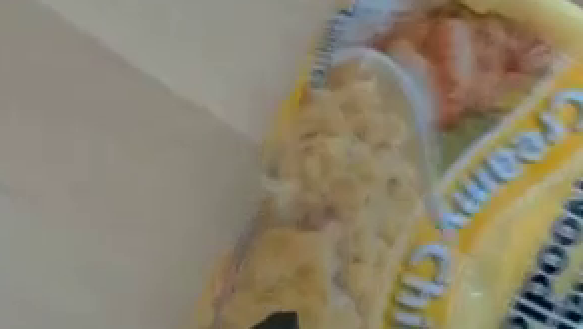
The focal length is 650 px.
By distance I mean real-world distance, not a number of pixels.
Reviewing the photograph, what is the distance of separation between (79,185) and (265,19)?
65mm

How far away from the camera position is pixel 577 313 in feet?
0.363

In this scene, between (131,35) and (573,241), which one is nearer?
(573,241)

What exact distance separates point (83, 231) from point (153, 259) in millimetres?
20

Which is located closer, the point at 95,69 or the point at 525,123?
the point at 525,123

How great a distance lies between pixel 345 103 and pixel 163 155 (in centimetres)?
6.8

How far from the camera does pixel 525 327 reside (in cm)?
11.3

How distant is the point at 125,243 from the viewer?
17.8 centimetres

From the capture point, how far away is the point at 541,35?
4.65 inches

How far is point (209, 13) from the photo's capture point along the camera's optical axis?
0.586 ft

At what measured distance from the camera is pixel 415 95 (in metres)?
0.121

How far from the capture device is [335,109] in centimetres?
12.8

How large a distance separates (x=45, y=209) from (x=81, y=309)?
2.8cm

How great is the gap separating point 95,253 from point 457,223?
0.103 metres

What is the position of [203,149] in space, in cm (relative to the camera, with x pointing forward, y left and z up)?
(17.6, 2.2, 0.3)

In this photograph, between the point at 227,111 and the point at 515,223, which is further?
the point at 227,111

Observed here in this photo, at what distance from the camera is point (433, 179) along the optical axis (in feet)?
0.388

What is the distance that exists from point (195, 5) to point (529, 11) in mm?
91

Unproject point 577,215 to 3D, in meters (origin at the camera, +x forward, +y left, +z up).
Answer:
(0.112, -0.052, -0.009)

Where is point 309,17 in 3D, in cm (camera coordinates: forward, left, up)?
(17.4, -0.5, 3.7)

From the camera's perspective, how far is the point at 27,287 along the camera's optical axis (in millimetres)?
181
